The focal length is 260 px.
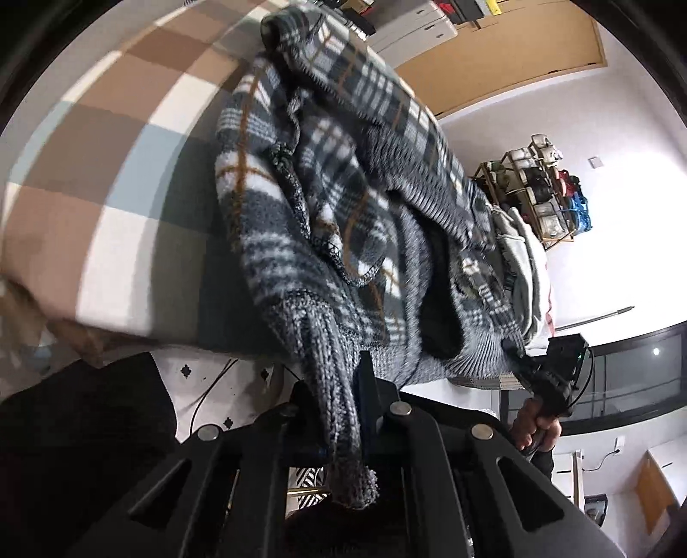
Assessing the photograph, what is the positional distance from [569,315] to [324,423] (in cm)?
172.2

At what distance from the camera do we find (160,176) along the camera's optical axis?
99 millimetres

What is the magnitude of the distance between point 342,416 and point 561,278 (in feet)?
5.482

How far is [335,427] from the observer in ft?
0.260

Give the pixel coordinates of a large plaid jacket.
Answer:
(344, 189)

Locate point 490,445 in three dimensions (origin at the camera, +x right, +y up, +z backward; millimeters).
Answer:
(44, -44, -61)

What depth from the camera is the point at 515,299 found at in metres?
0.434

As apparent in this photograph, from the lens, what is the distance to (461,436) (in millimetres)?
71

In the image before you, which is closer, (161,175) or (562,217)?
(161,175)

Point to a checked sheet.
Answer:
[107,180]

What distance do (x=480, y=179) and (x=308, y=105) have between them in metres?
1.665

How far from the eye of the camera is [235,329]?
0.400 feet

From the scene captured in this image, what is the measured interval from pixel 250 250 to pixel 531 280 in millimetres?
523

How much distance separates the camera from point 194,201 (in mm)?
113

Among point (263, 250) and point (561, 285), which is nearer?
point (263, 250)

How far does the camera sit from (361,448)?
0.250ft

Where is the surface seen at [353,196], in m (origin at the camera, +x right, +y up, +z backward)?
(0.007, 0.066, -0.165)

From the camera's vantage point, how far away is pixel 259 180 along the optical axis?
4.30 inches

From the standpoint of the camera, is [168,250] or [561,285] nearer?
[168,250]

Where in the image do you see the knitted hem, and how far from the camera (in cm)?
(339, 408), 8.3 cm
